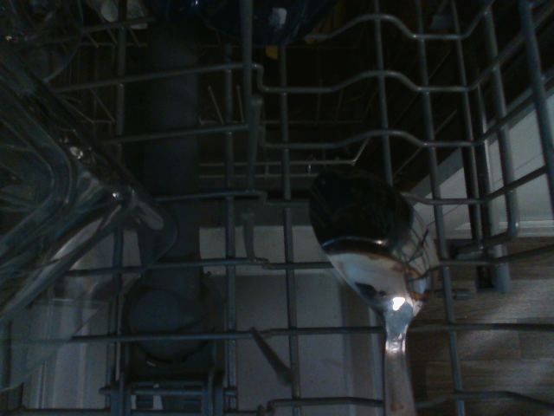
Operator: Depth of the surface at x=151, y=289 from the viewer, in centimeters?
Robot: 22.7 cm.
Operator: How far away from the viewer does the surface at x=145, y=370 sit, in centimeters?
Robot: 22.6 cm.
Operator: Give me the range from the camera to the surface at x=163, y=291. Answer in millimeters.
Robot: 227 mm.
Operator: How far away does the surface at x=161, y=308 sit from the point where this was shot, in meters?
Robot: 0.225 m.
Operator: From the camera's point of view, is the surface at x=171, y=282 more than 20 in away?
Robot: No.
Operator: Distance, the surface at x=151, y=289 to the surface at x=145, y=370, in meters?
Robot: 0.035 m.
